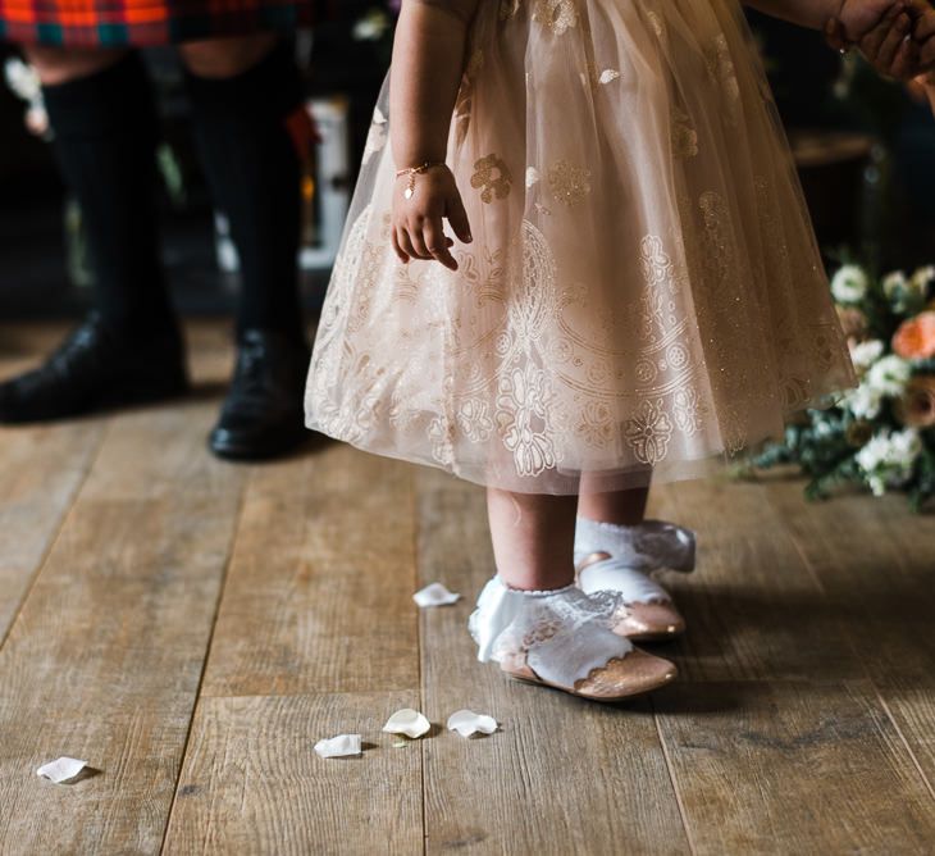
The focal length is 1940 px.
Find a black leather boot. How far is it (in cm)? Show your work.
Position in the image: (264, 399)
Edge pixels: (246, 459), (282, 333)
Size in the image = √((282 − 246)² + (459 − 333)²) = 131 px
Actual size ≈ 12.4 cm
Depth = focal length × actual size / size in the image = 1940 × 12.4 / 131 = 183.6 cm
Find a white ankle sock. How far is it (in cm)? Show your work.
Position in the image: (638, 543)
Edge pixels: (575, 536), (694, 551)
Size in the image = √((694 − 575)² + (551 − 536)²) = 120 px
Actual size ≈ 9.1 cm
Depth = focal length × actual size / size in the image = 1940 × 9.1 / 120 = 147.1 cm
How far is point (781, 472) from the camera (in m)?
1.742
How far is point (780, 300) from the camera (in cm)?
132.9
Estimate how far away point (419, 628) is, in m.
1.451
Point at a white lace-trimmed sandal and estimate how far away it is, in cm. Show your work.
Position in the image: (564, 643)
Edge pixels: (474, 610), (671, 679)
Size in the image = √((671 − 474)² + (679 − 610)²) = 209 px
Actual size ≈ 14.6 cm
Depth = focal length × actual size / size in the image = 1940 × 14.6 / 209 = 135.5 cm
